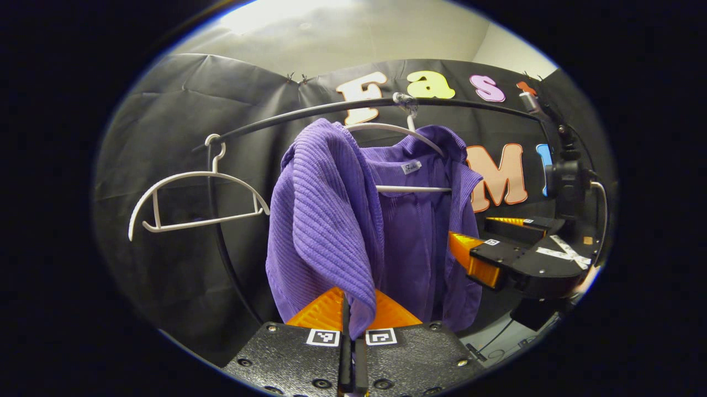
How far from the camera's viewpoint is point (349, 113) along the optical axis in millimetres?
752

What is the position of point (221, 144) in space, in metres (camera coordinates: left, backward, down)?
(0.264, -0.264, -0.131)

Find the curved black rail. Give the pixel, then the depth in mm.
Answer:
[309,112], 236 mm

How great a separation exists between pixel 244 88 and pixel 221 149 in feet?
1.775

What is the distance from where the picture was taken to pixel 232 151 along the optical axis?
48.0 centimetres

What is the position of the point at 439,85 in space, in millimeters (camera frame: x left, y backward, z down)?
(-408, -582, -626)

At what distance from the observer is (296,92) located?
85.9 cm

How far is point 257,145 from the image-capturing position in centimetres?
58.0

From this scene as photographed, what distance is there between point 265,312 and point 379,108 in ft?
3.426

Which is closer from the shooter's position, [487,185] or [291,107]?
[487,185]

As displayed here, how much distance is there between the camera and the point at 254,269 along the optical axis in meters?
0.464

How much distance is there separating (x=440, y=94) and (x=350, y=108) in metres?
0.664

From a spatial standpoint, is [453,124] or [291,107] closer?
[453,124]

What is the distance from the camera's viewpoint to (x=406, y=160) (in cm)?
29.0

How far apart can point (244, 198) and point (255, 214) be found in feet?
0.560

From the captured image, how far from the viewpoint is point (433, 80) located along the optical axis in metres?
0.588

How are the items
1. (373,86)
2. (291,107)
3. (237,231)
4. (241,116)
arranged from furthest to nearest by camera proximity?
(291,107), (373,86), (241,116), (237,231)

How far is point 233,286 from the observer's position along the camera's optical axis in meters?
0.388
